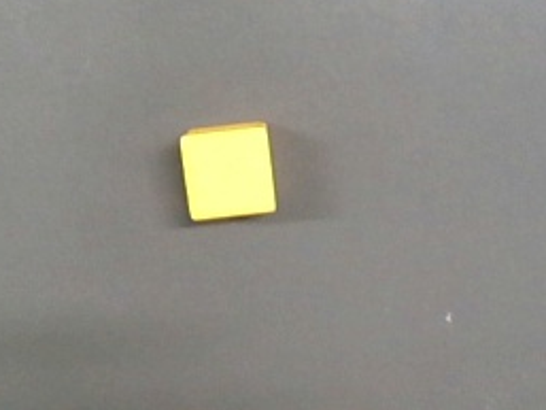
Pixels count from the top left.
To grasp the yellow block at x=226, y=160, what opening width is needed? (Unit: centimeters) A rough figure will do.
Maybe 5 cm.

